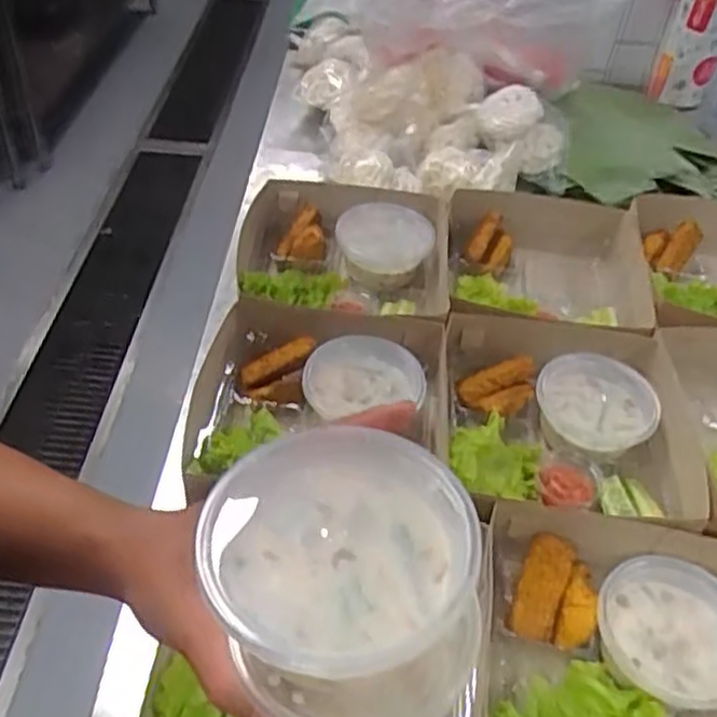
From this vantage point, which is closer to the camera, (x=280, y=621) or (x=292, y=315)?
(x=280, y=621)

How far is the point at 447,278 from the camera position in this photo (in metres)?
0.830

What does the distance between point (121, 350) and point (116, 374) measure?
125 millimetres

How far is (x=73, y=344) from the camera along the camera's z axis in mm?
2060

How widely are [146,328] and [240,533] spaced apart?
2.282m

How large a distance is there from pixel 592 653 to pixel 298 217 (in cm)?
55.9

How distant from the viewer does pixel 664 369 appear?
71.8 centimetres

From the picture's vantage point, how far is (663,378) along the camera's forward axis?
0.720 meters

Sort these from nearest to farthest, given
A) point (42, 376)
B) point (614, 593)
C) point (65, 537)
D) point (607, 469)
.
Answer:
point (65, 537) < point (614, 593) < point (607, 469) < point (42, 376)

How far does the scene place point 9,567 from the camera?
0.386 metres

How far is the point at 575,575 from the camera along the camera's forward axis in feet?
1.839

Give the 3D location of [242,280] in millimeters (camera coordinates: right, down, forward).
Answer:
(-114, -76, 750)

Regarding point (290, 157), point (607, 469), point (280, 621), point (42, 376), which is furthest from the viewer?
point (42, 376)

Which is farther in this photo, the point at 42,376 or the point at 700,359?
the point at 42,376

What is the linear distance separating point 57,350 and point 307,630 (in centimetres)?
193.8

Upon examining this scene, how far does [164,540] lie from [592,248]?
2.226 ft

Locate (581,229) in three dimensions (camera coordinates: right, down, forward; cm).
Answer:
(25.8, -15.0, 88.5)

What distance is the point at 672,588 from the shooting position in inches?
21.93

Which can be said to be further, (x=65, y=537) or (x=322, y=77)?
(x=322, y=77)

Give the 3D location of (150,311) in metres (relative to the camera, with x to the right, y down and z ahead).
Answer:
(-0.675, -0.154, 2.483)

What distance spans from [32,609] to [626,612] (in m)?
1.264

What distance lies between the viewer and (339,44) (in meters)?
1.196

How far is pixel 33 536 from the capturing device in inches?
14.83
